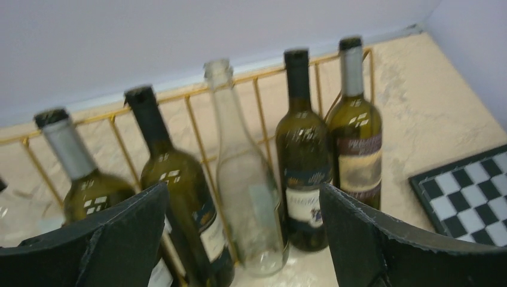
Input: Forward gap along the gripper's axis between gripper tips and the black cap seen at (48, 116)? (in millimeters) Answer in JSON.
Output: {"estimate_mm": 97}
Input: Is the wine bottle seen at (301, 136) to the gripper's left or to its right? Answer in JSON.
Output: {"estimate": "right"}
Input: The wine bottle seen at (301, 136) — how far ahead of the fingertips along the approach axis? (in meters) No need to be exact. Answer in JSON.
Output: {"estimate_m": 0.14}
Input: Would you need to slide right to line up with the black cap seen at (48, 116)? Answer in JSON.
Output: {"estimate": false}
